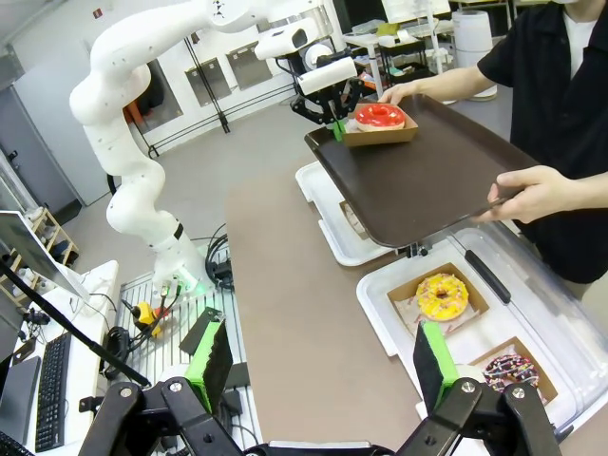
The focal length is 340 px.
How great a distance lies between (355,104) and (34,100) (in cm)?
408.8

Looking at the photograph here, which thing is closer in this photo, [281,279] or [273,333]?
[273,333]

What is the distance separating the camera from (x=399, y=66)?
112.27 inches

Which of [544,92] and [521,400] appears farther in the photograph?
[544,92]

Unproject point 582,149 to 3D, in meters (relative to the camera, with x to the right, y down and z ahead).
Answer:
(0.441, -0.137, 0.414)

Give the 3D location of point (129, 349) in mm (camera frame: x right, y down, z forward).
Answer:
(-522, 336, 904)

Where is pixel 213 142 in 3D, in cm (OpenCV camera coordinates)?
(-100.5, -101.2, 360.5)

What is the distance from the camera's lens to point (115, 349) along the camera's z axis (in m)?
0.925

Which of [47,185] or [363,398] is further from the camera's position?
[47,185]

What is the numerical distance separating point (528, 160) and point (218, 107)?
12.656ft

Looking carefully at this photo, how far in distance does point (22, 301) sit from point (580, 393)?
2978 mm

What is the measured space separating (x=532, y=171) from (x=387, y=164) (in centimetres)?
24.7

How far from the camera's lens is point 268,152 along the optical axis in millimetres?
3009

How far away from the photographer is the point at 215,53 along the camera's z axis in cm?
339.3

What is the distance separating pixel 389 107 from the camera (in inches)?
23.63

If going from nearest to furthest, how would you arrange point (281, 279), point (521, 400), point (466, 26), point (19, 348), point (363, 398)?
1. point (521, 400)
2. point (363, 398)
3. point (281, 279)
4. point (19, 348)
5. point (466, 26)

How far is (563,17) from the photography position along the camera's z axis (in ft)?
1.220

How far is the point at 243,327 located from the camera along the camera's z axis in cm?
70.9

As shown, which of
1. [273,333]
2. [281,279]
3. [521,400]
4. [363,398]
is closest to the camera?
[521,400]

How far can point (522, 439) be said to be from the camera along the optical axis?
0.220ft

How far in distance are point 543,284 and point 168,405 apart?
647 mm

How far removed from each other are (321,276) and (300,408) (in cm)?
29.2

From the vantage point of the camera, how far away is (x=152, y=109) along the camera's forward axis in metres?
3.584
